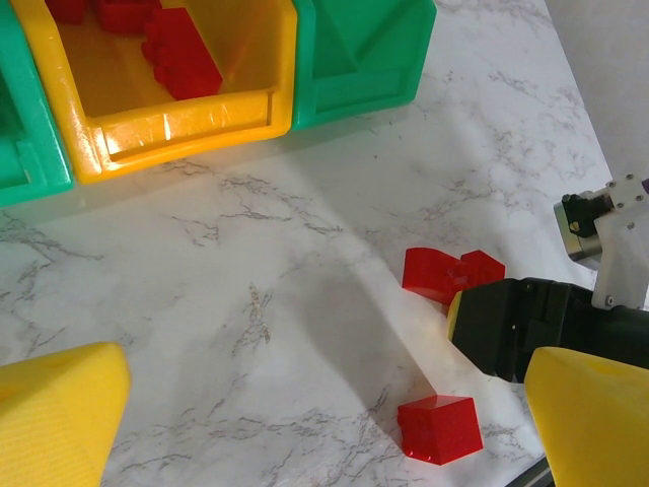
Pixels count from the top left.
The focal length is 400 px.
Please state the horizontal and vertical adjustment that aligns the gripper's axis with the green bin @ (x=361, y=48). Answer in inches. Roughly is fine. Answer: You'd move 1 inch right and 2 inches up.
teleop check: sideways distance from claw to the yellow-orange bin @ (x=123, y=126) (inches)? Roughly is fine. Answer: 4 inches left, roughly.
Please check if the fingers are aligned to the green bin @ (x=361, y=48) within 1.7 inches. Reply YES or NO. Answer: NO
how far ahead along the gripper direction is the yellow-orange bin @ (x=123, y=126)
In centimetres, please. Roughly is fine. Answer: The yellow-orange bin @ (x=123, y=126) is 11 centimetres ahead.
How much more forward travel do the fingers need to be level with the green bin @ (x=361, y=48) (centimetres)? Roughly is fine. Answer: Approx. 29 centimetres.
